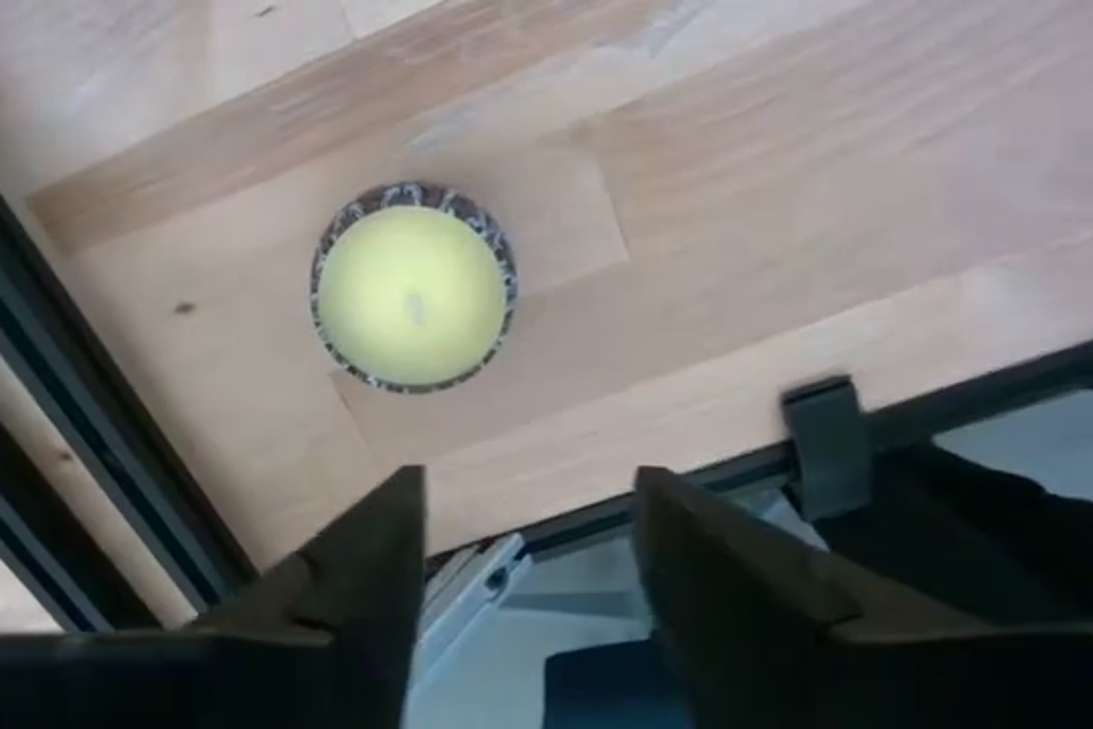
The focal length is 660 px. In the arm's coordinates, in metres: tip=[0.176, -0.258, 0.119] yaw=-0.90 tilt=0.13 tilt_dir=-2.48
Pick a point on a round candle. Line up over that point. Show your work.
Round candle: at (409, 286)
Spot straight below the gripper: (498, 293)
Gap right in the image ≈ -0.025 m
Gap up in the image ≈ 0.003 m
Image right, in the arm's axes = (cos(yaw), sin(yaw)) = (cos(-0.90), sin(-0.90)) = (0.622, -0.783)
Image up, in the arm's axes = (-sin(yaw), cos(yaw)) = (0.783, 0.622)
Move = gap right × image right + gap up × image up = -0.025 × (0.622, -0.783) + 0.003 × (0.783, 0.622) = (-0.013, 0.021) m
Goal = tip + move = (0.176, -0.258) + (-0.013, 0.021) = (0.163, -0.237) m
Length of the move = √((-0.013)² + 0.021²) = 0.025 m
Already lined up (within 0.02 m)? 0.025 ≥ 0.02, so no
